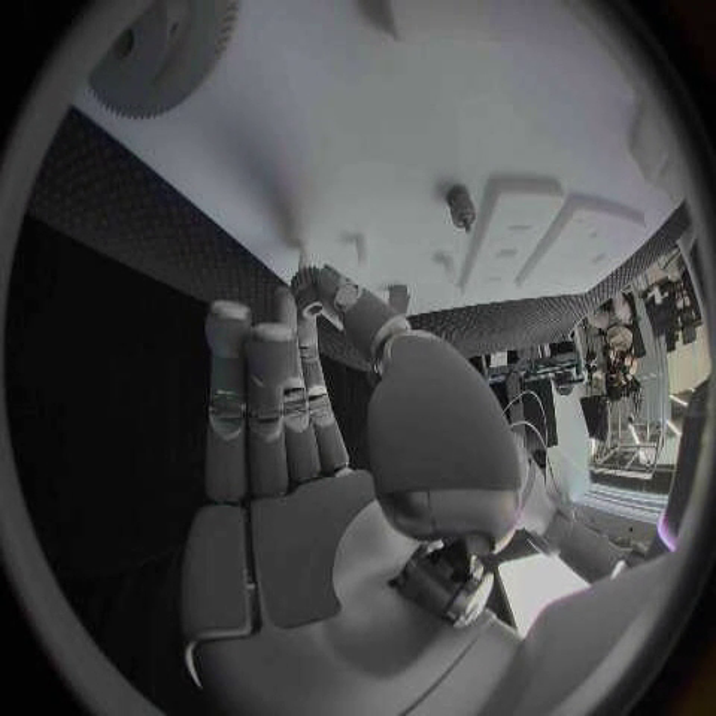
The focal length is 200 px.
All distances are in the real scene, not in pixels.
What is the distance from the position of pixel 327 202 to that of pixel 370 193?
0.079ft

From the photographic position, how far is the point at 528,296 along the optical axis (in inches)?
7.55

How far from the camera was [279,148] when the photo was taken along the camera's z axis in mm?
67

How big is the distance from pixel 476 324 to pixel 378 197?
0.280 meters

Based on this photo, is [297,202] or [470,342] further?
[470,342]

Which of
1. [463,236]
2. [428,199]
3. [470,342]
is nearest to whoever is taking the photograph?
[428,199]

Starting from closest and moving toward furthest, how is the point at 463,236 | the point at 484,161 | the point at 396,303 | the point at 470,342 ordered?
the point at 484,161, the point at 463,236, the point at 396,303, the point at 470,342

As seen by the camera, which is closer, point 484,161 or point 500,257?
point 484,161

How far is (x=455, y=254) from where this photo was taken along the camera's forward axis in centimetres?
13.9

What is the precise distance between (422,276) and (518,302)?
0.170 meters

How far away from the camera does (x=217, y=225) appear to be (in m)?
0.099

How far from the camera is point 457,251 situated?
0.136 m

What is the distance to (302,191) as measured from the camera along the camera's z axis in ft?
0.295

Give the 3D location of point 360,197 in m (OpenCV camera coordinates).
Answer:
(0.004, -0.070, 0.097)

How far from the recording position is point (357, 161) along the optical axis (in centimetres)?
7.8

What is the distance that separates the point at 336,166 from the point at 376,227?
0.044 meters

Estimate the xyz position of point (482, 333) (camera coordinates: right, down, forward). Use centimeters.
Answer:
(25.2, -3.7, 34.0)

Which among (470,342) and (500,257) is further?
(470,342)

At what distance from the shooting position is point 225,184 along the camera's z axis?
0.075 meters

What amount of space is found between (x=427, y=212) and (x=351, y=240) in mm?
52

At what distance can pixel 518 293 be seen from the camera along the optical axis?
7.30 inches

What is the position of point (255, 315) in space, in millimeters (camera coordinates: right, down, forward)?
(-116, -40, 223)

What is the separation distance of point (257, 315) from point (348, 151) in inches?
7.63
